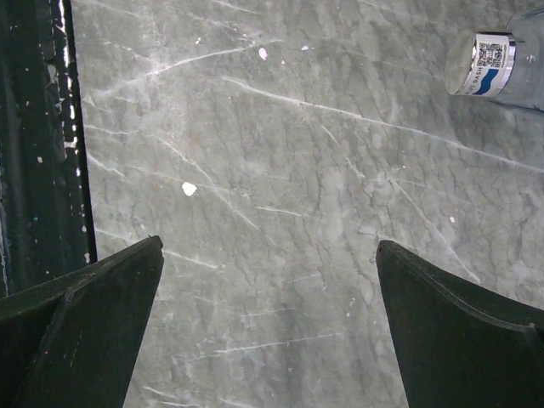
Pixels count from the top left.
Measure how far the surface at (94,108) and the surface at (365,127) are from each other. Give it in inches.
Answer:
As the crow flies, the surface at (94,108) to the surface at (365,127) is 7.5 inches.
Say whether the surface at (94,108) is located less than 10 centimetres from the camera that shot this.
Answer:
no
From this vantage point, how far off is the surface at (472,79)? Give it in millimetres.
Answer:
Seen from the camera, the surface at (472,79) lies at a depth of 181 millimetres.
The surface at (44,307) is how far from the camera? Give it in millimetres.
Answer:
The range from the camera to the surface at (44,307) is 81 millimetres.
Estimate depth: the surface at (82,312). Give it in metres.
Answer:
From where the picture was taken, the surface at (82,312) is about 0.094 metres away.
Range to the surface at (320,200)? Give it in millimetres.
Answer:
The distance between the lens and the surface at (320,200) is 253 millimetres.
